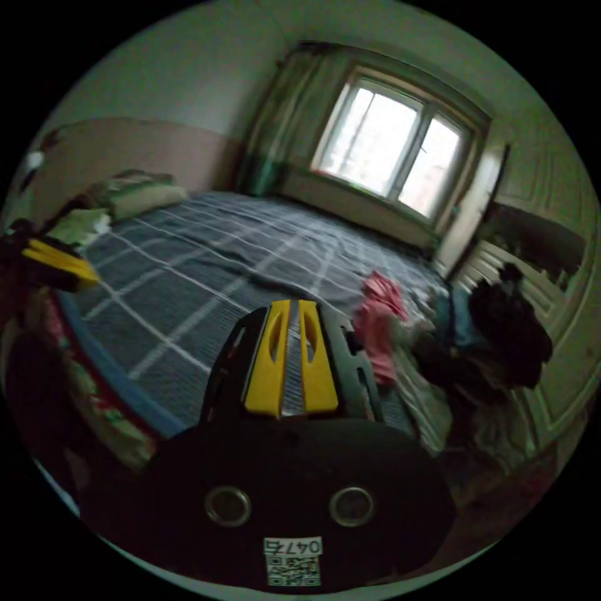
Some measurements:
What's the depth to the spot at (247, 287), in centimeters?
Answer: 42.4cm
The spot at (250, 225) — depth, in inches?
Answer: 30.7in
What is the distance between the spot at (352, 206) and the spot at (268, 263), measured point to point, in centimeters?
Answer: 155.5cm
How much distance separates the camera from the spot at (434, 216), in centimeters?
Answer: 153.9cm
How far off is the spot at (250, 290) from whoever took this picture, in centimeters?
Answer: 41.5cm
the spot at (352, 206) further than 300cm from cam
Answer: Nope
